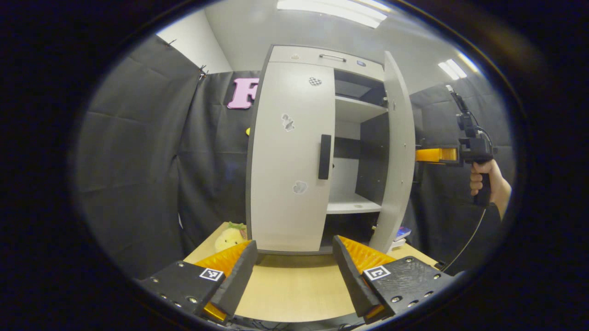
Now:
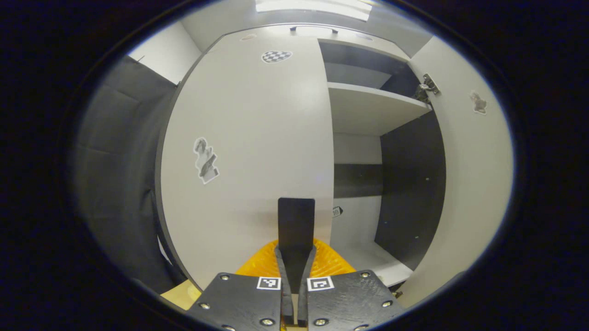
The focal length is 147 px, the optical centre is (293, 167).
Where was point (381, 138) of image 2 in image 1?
[360, 124]
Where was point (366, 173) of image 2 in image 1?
[349, 148]
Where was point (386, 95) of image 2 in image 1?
[365, 104]
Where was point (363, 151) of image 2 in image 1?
[348, 133]
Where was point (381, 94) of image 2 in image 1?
[362, 104]
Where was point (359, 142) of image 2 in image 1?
[346, 127]
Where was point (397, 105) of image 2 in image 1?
[370, 107]
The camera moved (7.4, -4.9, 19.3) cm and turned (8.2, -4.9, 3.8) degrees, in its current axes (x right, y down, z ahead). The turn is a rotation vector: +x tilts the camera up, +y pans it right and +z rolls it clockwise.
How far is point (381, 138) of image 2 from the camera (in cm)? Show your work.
Match in image 1: (360, 124)
Lens distortion: too large to triangulate
Depth by eye ≈ 40.8 cm
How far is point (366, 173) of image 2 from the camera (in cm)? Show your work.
Match in image 1: (349, 148)
Lens distortion: too large to triangulate
Depth by eye ≈ 41.6 cm
